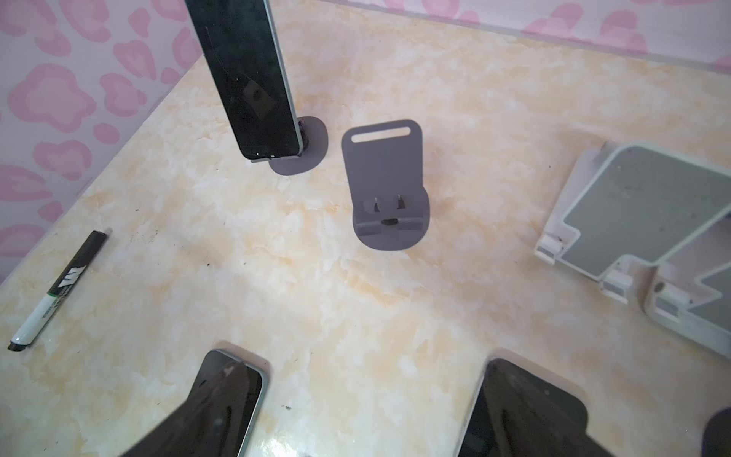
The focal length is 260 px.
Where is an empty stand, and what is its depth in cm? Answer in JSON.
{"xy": [385, 178], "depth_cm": 19.8}
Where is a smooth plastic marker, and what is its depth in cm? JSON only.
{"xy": [59, 289], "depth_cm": 31.0}
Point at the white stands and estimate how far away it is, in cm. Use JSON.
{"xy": [617, 221], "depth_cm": 18.2}
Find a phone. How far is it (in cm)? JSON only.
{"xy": [245, 71], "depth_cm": 23.4}
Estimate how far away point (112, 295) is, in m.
0.307
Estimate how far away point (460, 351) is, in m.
0.220
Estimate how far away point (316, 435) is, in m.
0.219
